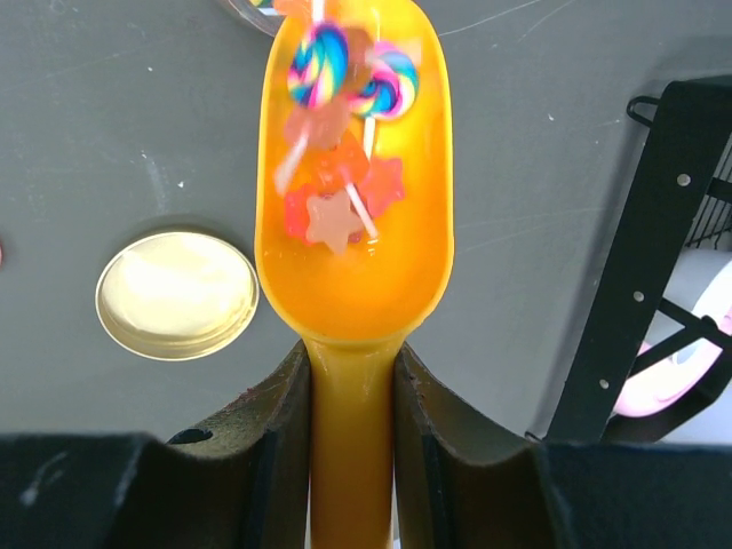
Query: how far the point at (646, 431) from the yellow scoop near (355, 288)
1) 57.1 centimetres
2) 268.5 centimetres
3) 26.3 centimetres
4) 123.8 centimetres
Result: 1
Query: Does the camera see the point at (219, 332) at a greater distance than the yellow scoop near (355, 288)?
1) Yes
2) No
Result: 1
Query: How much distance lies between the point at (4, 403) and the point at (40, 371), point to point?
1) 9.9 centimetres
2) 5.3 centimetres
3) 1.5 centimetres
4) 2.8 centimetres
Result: 4
